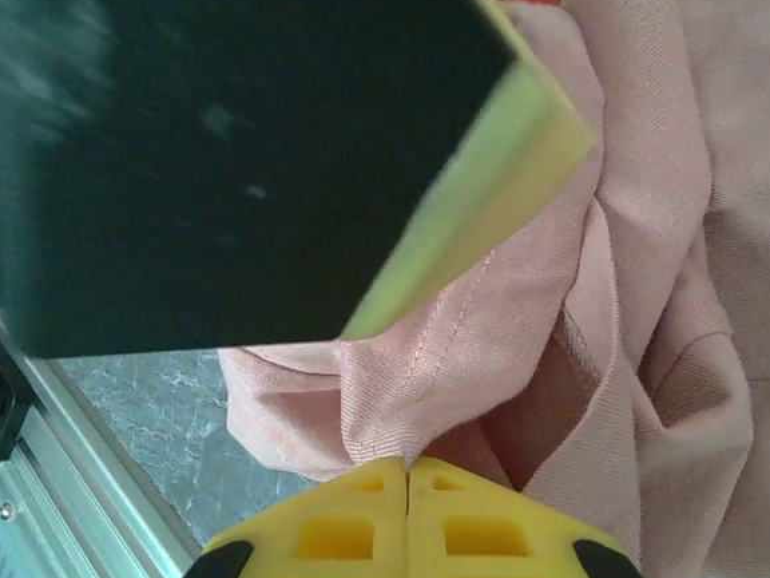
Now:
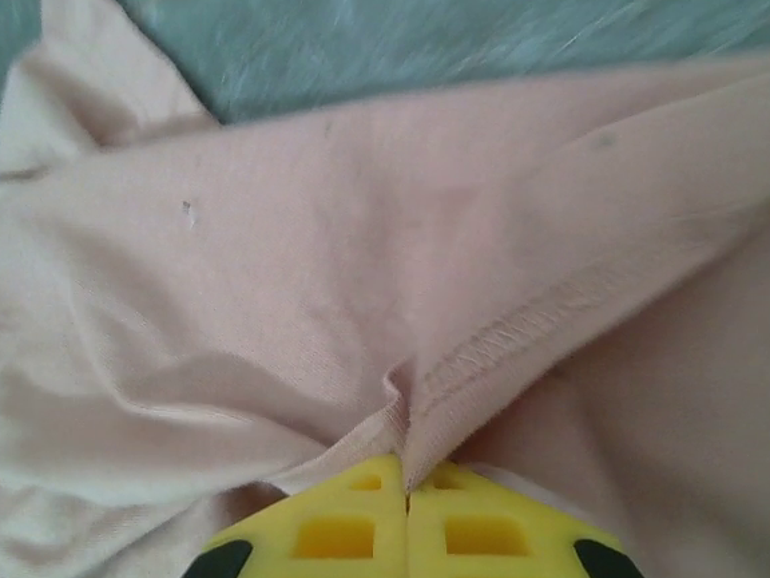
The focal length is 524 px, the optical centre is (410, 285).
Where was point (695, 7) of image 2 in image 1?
out of view
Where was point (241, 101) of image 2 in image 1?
out of view
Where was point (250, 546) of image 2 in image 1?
on the gripper
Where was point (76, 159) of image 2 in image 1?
out of view
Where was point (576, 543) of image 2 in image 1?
on the gripper
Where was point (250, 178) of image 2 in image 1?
out of view
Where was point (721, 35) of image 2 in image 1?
out of view
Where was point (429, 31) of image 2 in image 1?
out of view
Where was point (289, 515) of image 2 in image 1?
on the gripper
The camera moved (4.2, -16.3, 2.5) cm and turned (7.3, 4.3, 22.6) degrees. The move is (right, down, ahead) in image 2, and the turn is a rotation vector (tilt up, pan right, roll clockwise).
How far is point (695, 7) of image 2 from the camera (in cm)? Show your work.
In image 1: out of view, so can't triangulate
Estimated depth ≈ 11.1 cm
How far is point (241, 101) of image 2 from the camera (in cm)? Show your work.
In image 1: out of view, so can't triangulate
Estimated depth ≈ 17.1 cm
